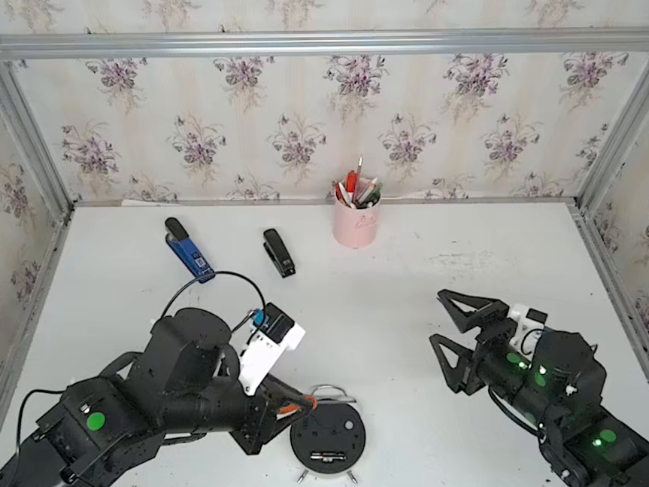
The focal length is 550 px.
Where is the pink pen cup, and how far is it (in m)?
(356, 217), 1.085 m
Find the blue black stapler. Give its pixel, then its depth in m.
(186, 249), 1.101 m
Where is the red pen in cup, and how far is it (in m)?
(352, 177), 1.091 m
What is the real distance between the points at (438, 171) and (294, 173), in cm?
32.2
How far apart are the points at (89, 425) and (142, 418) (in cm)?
4.3
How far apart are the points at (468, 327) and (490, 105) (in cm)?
60.1
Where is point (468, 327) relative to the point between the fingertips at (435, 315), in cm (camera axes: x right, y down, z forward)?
1.9, 0.6, -8.9
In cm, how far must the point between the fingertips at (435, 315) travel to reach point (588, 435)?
24.0
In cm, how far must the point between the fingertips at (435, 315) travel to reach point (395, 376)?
24.3
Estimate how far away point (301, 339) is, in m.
0.596
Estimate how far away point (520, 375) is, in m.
0.647
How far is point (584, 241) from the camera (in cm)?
119.1
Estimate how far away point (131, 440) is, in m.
0.457
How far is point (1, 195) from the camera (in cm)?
104.2
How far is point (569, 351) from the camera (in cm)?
57.8
